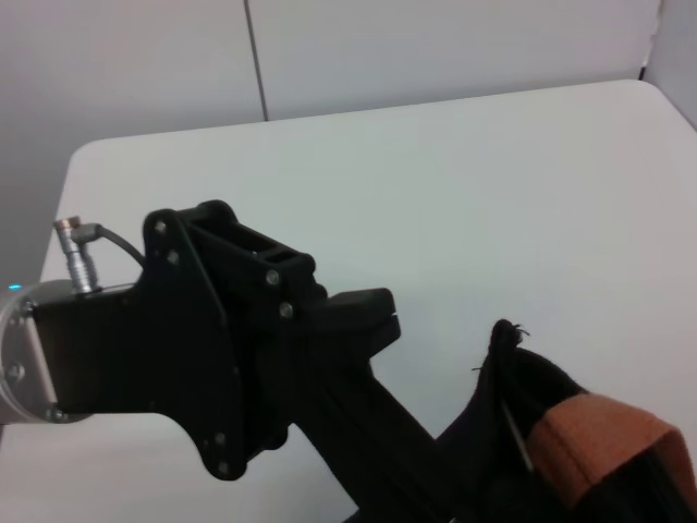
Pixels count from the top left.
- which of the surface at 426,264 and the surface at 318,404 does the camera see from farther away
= surface at 426,264
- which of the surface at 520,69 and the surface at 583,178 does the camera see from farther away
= surface at 520,69
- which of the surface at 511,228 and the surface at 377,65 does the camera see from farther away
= surface at 377,65
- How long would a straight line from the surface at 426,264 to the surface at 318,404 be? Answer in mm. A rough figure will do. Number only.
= 341
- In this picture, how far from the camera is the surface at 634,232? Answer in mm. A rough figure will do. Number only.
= 534
